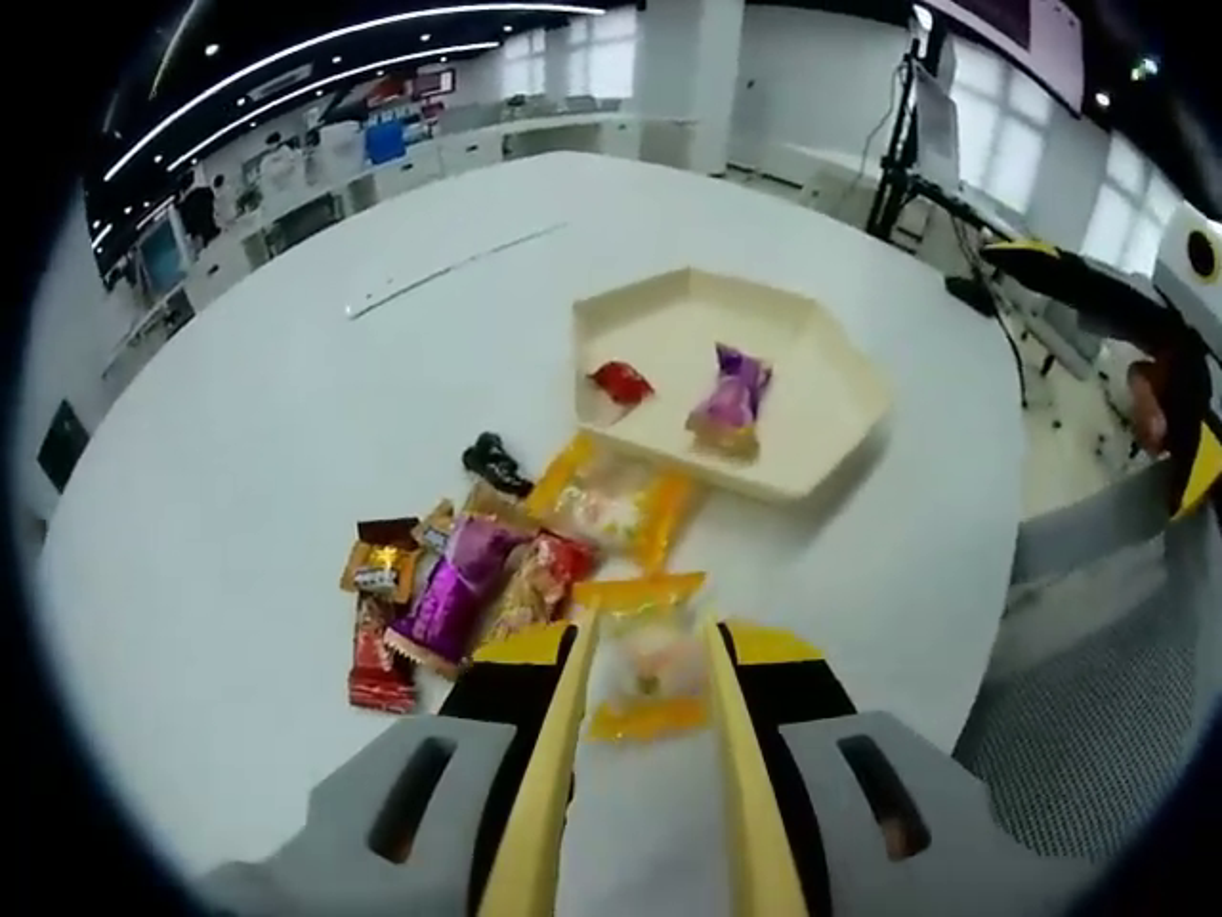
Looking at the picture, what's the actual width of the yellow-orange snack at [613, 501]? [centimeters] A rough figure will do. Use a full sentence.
To fit around the yellow-orange snack at [613, 501], the fingers should spread 4 cm.
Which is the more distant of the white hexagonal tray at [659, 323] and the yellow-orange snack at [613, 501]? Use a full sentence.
When the white hexagonal tray at [659, 323] and the yellow-orange snack at [613, 501] are compared by camera distance, the farther is the white hexagonal tray.
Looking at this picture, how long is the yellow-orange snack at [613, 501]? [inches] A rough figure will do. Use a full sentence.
From one end to the other, the yellow-orange snack at [613, 501] is roughly 3 in.
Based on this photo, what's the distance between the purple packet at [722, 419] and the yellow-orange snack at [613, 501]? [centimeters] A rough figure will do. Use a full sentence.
In the real scene, the purple packet at [722, 419] and the yellow-orange snack at [613, 501] are separated by 8 cm, point to point.
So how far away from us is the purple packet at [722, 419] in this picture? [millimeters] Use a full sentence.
The purple packet at [722, 419] sits 216 mm from the camera.
